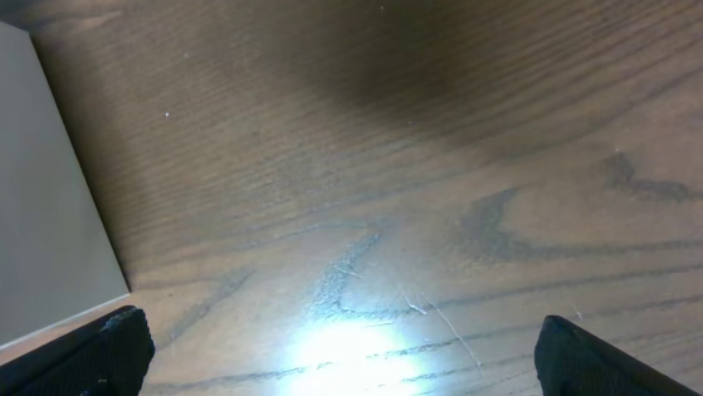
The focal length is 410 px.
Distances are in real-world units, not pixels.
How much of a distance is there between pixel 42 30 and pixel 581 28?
0.325m

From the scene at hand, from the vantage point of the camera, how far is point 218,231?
0.246m

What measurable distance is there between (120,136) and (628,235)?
29.9cm

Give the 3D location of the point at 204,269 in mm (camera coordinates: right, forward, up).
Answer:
(-91, 248, -44)

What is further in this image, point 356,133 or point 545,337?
point 356,133

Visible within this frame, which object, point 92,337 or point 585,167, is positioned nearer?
point 92,337

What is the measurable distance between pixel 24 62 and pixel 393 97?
0.227m

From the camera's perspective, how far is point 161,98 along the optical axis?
0.810ft

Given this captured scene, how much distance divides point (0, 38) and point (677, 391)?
0.332 m

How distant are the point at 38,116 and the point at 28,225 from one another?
0.248 feet

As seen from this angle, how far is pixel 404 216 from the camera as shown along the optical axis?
0.232 metres

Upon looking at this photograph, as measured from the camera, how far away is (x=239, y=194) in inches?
9.57

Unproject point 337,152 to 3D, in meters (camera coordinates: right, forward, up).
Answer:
(-0.008, 0.235, 0.026)

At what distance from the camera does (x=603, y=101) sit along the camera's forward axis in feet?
0.709

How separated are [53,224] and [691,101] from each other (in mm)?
343

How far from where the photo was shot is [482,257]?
0.745 feet

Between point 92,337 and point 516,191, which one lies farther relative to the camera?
point 516,191

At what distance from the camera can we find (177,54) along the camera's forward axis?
0.244m

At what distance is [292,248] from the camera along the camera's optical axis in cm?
24.0

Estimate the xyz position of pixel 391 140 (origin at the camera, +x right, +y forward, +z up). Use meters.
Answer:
(0.022, 0.231, 0.033)

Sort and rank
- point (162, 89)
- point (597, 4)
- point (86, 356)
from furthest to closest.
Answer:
point (162, 89) → point (597, 4) → point (86, 356)

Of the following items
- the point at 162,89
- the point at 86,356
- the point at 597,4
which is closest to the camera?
the point at 86,356

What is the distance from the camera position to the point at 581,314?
22.2 centimetres
